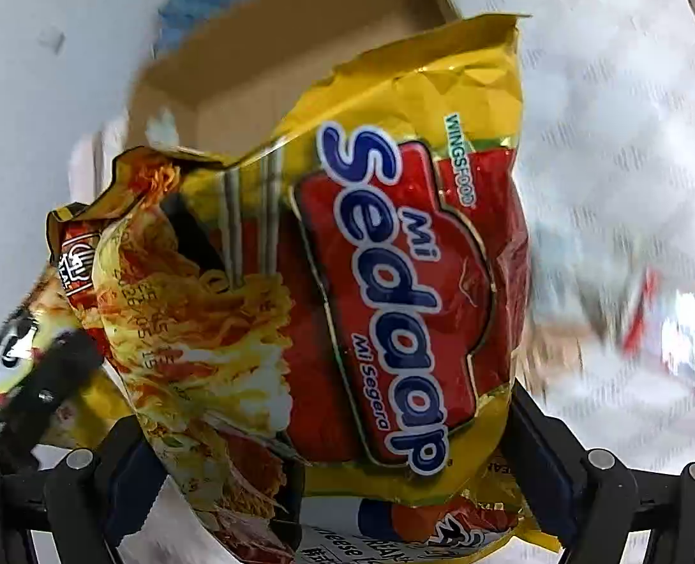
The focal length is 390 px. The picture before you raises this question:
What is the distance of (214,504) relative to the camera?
81mm

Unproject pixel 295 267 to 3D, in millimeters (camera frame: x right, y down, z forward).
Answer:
(-9, -2, 67)

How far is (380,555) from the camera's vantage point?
8.4 cm

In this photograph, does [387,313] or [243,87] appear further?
[243,87]

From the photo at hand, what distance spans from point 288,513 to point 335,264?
0.198 ft

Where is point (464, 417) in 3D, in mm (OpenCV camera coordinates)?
(24, 28, 74)

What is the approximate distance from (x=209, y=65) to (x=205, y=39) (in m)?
0.035

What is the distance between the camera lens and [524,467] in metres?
0.081

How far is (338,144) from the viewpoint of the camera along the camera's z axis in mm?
61

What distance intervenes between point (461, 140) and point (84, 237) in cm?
8.9

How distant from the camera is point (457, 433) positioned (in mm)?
75

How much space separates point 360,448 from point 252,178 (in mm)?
56

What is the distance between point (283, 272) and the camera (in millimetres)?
68

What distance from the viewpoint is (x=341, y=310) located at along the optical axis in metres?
0.069

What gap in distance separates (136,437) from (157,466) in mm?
11

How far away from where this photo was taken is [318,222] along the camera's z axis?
0.213 ft

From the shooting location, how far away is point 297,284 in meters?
0.068

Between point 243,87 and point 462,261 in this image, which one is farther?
point 243,87

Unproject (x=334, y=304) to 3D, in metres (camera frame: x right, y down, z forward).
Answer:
(-0.002, 0.004, 0.069)

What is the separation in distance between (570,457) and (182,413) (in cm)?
8.5

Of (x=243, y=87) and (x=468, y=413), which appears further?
(x=243, y=87)
